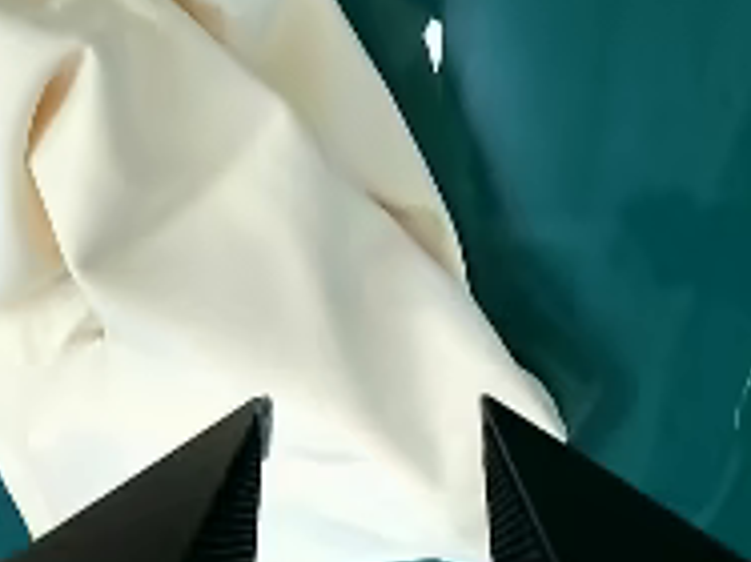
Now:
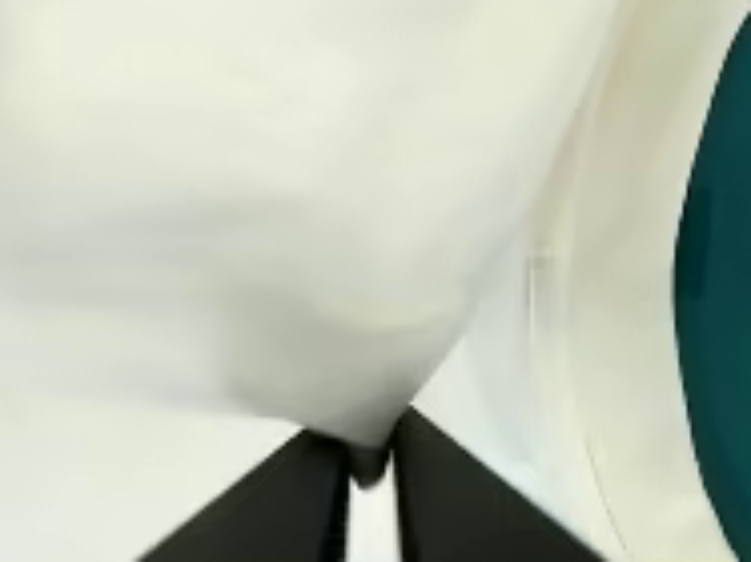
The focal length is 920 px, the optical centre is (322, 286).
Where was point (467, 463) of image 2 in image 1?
on the gripper
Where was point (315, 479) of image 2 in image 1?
on the gripper
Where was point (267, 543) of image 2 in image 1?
on the gripper
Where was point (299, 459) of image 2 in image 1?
on the gripper
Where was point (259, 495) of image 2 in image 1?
on the gripper
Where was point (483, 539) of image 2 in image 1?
on the gripper
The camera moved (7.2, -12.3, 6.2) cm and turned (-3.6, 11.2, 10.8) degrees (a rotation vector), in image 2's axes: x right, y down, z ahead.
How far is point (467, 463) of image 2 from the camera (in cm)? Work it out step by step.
Same point in image 1: it moves with the camera, so can't triangulate
Depth by eye ≈ 13.3 cm
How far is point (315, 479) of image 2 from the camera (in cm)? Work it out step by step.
Same point in image 1: it moves with the camera, so can't triangulate
Depth by eye ≈ 12.9 cm
